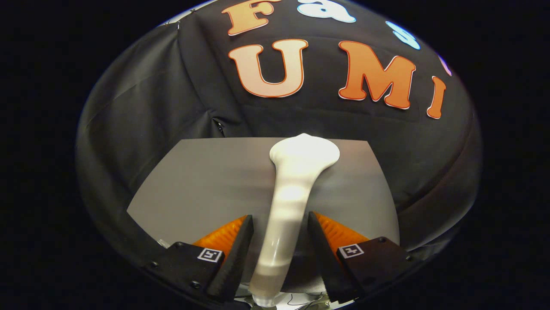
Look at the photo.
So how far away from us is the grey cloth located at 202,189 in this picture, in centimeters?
Looks like 18.8 cm.
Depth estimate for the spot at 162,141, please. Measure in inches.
18.5 in from the camera.
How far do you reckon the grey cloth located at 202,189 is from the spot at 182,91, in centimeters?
Estimated: 62.8 cm.
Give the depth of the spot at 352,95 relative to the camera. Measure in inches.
Depth: 17.9 in.
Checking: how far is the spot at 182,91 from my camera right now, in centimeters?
Around 48.1 cm.
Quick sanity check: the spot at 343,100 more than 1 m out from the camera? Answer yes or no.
no
